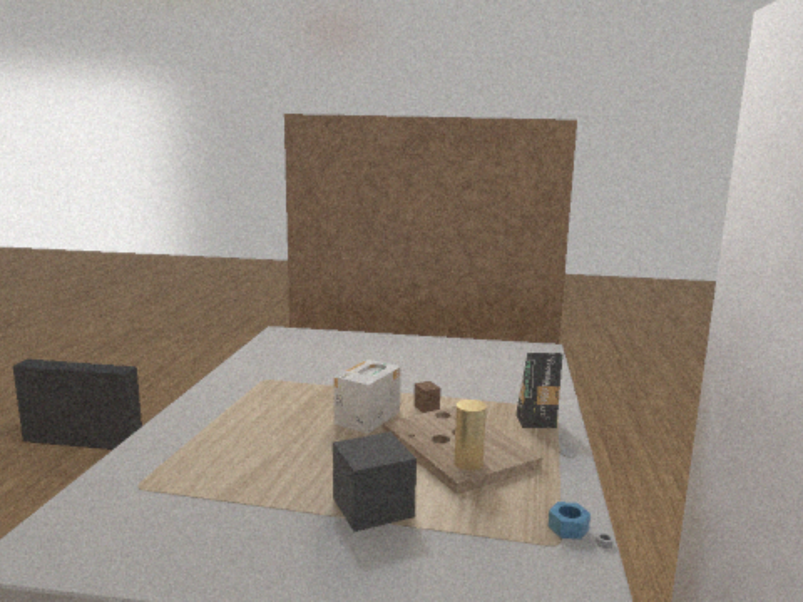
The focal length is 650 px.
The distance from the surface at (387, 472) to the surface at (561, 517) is 16.0 cm.
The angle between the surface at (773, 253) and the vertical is 0°.
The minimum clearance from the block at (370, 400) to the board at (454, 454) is 1.2 cm.
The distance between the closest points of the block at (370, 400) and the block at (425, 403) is 2.4 cm.
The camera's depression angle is 14°.
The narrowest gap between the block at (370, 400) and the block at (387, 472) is 12.1 cm.
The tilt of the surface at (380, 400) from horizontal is 90°.
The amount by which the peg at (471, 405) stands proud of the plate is 6.5 cm.
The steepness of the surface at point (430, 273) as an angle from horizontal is 90°.
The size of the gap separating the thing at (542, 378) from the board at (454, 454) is 4.7 cm.
